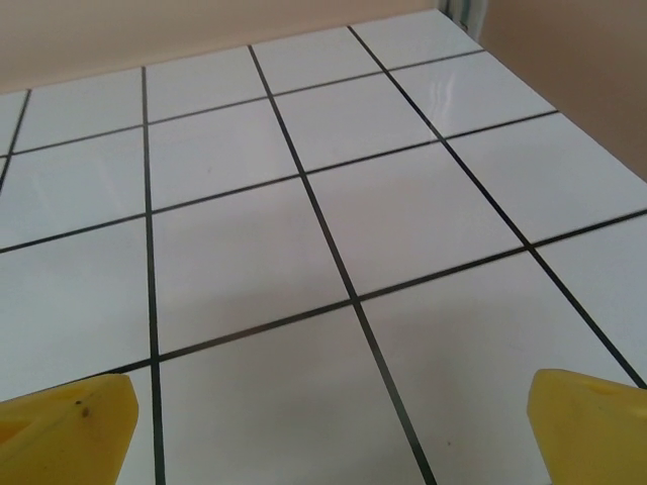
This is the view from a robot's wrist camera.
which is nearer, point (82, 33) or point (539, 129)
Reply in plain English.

Point (539, 129) is the nearer one.

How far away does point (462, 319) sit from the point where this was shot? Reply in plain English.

Depth: 0.191 m.

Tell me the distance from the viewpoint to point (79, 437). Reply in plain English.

Point (79, 437) sits about 0.074 m away.

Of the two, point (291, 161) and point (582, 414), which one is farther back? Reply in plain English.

Point (291, 161) is more distant.

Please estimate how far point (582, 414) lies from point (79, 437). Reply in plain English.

That's roughly 0.095 m.

